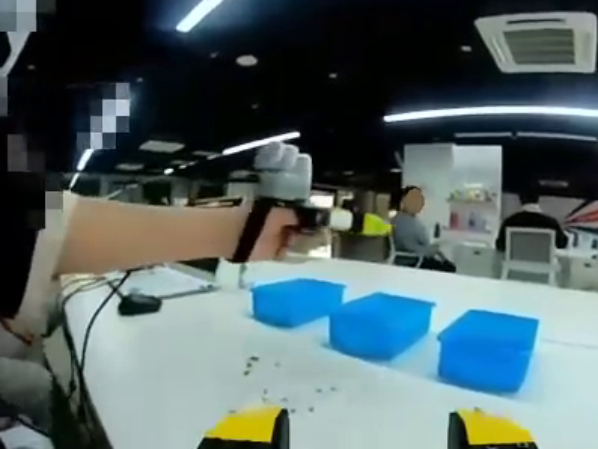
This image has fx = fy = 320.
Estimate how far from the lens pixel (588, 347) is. 34.1cm
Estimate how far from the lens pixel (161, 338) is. 46.3cm
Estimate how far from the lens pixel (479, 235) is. 351.8cm
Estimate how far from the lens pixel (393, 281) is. 95.9cm
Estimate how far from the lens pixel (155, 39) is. 253.5cm
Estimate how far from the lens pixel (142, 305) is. 58.2cm
